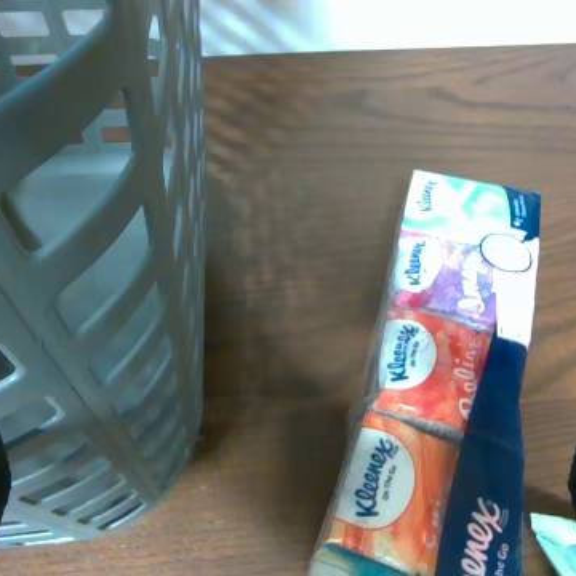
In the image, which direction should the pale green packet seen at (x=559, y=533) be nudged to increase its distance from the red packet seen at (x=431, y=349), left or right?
right
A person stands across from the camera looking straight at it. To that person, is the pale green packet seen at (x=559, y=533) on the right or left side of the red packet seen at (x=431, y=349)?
left
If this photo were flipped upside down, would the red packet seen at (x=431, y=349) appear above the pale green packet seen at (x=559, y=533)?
no
